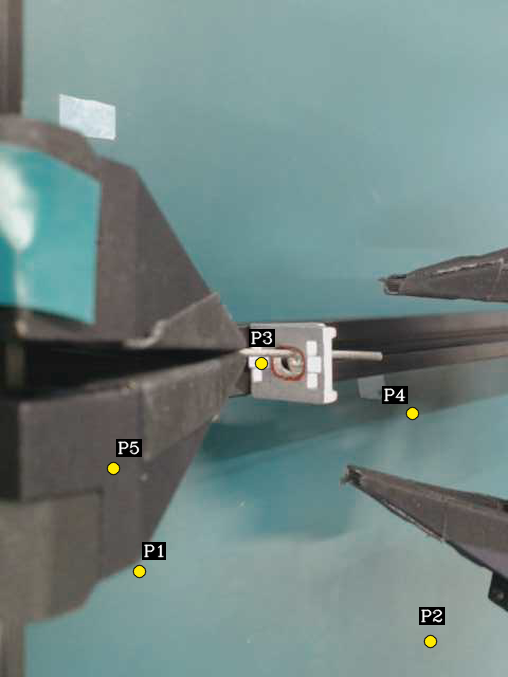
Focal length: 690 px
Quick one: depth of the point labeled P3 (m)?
approx. 0.19 meters
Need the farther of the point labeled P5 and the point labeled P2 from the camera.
the point labeled P2
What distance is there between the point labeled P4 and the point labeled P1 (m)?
approx. 0.14 meters
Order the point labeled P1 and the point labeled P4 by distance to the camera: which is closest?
the point labeled P1
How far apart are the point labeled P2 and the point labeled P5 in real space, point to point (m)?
approx. 0.27 meters
